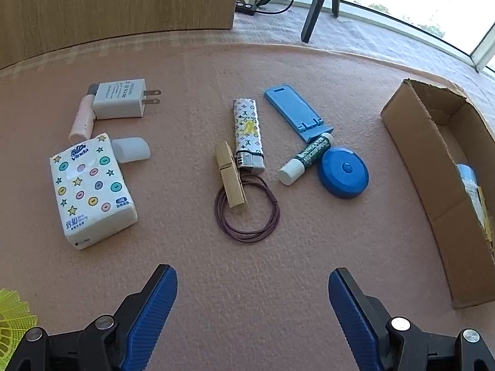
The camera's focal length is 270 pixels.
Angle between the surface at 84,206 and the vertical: 88°
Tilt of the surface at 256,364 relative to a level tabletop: 0°
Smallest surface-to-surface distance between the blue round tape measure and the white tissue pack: 150 millimetres
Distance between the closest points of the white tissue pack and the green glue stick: 115 millimetres
